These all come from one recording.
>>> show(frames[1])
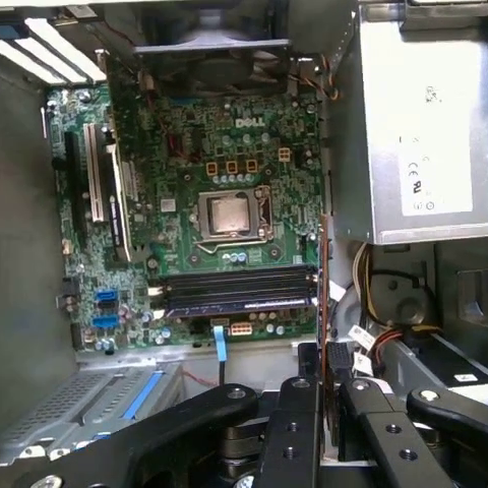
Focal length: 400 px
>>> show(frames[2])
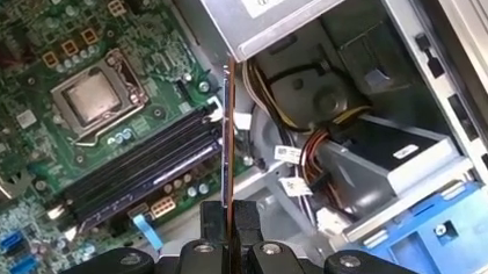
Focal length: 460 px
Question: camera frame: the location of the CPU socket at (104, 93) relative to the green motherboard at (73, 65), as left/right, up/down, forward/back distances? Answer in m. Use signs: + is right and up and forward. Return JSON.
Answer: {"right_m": 0.026, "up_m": -0.023, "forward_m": -0.001}

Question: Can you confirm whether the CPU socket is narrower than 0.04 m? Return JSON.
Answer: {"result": false}

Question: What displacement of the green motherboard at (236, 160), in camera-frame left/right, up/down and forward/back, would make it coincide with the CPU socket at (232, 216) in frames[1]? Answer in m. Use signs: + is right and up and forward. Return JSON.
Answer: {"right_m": -0.003, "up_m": -0.052, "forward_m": -0.002}

